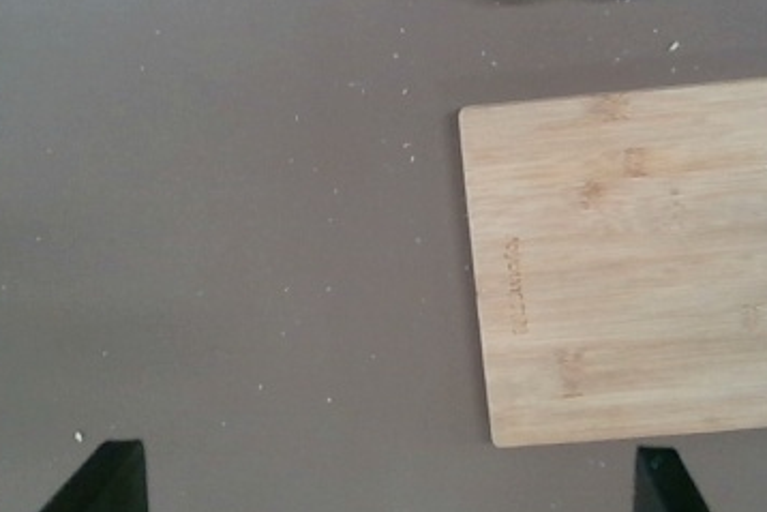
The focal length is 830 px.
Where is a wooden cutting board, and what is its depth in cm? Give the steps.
Location: (705, 268)
Edges: (717, 84), (748, 428)
Size in pixels = √((748 - 717)² + (428 - 84)²) = 345 px
Actual size ≈ 23.7 cm
Distance = focal length · actual size / size in pixels = 830 · 23.7 / 345 = 57.0 cm
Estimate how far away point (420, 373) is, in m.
0.583
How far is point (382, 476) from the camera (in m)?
0.600
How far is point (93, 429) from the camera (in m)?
0.602
